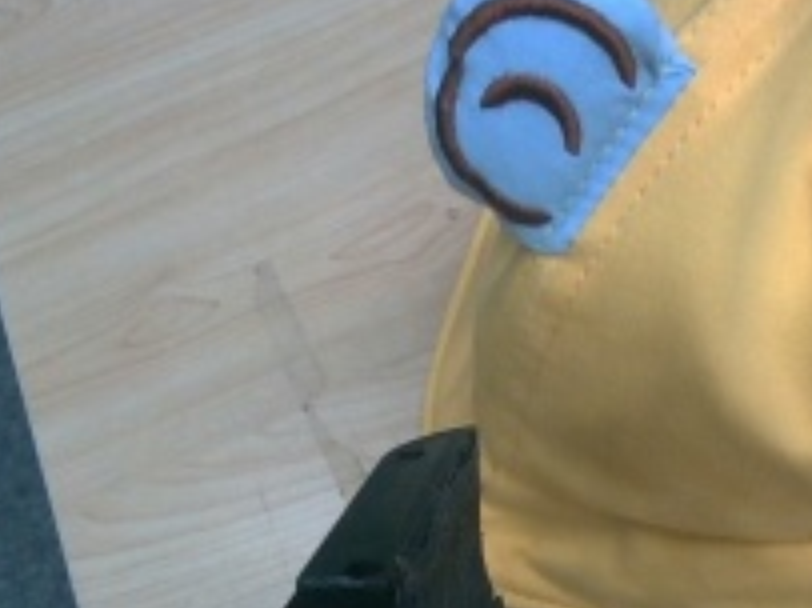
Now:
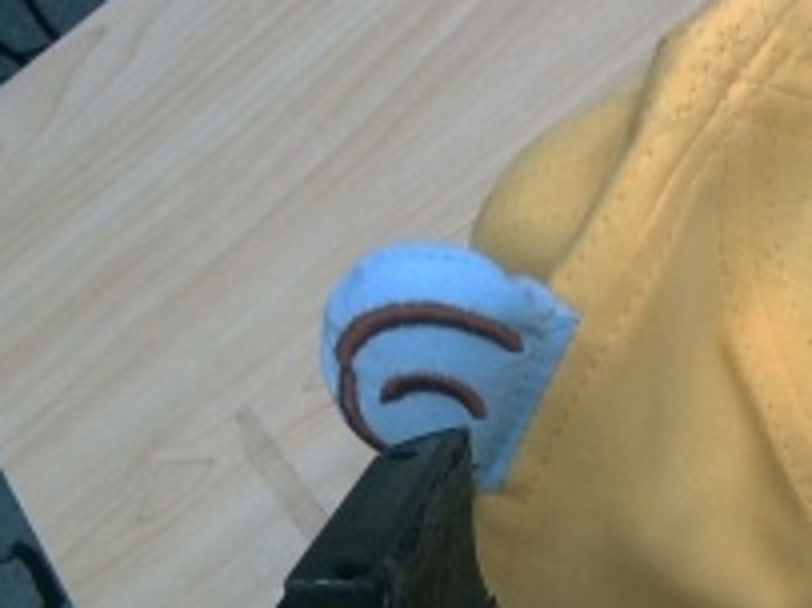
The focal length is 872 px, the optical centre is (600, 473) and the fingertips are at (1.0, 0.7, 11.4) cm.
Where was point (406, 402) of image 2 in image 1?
[507, 110]
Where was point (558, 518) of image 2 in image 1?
[616, 293]
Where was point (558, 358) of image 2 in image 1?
[664, 106]
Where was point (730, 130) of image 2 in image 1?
out of view
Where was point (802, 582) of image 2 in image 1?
out of view
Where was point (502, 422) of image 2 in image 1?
[590, 166]
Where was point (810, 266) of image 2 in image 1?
out of view
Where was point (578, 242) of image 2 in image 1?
out of view
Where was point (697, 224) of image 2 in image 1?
out of view
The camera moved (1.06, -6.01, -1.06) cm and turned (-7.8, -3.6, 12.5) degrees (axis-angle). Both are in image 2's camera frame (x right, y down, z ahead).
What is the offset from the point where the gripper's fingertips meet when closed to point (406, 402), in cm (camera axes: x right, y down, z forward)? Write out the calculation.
In image 1: (507, 110)
Lens distortion: small
Corrected for the turn = (507, 110) rotated by (7.8, 3.6, -12.5) degrees = (463, -9)
Disparity in y = -9 - 402 = -411 px
Pixels from centre = -9 - 473 = -482 px
Depth = (focal length * move down - pixels from centre * move ahead) / disparity = (872 * (-6.01) - (-482) * (-1.06)) / (-411) = (-5240.72 - 510.92) / (-411) = -5751.64 / (-411) = 14.0 cm
Right of the camera = (x - centre x) * depth / focal length = (406 - 600) * 14.0 / 872 = -3.1 cm
Down from the camera = (y - centre y) * depth / focal length = (402 - 473) * 14.0 / 872 = -1.1 cm
From the fingertips = (right, down, depth) - fingertips = (-3.1, -1.1, 14.0) - (1.0, 0.7, 11.4) = (-4.1, -1.8, 2.6) cm
Is that point where the fingertips would close? no
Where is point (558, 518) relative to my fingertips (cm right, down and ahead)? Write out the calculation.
In image 1: (616, 293)
Lens distortion: small
Corrected for the turn = (616, 293) rotated by (7.8, 3.6, -12.5) degrees = (618, 160)
Disparity in y = 160 - 518 = -358 px
Pixels from centre = 160 - 473 = -313 px
Depth = (focal length * move down - pixels from centre * move ahead) / disparity = (872 * (-6.01) - (-313) * (-1.06)) / (-358) = (-5240.72 - 331.78) / (-358) = -5572.5 / (-358) = 15.6 cm
Right of the camera = (x - centre x) * depth / focal length = (558 - 600) * 15.6 / 872 = -0.8 cm
Down from the camera = (y - centre y) * depth / focal length = (518 - 473) * 15.6 / 872 = 0.8 cm
From the fingertips = (right, down, depth) - fingertips = (-0.8, 0.8, 15.6) - (1.0, 0.7, 11.4) = (-1.8, 0.1, 4.2) cm
Is that point where the fingertips would close? no
